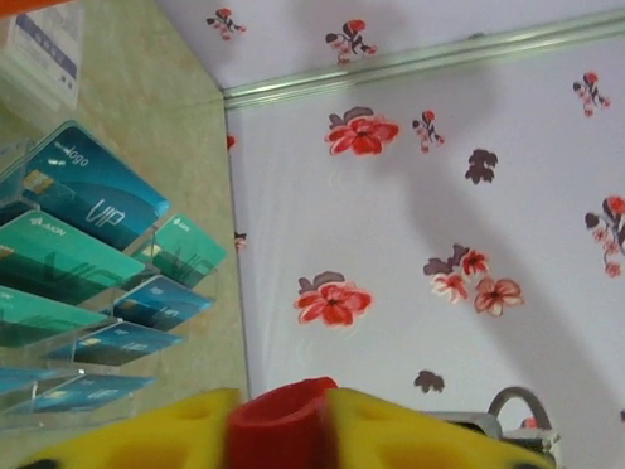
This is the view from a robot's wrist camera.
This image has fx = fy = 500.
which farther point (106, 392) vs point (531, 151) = Point (531, 151)
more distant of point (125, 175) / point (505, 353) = Point (505, 353)
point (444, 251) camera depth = 77 centimetres
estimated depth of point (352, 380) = 77 centimetres
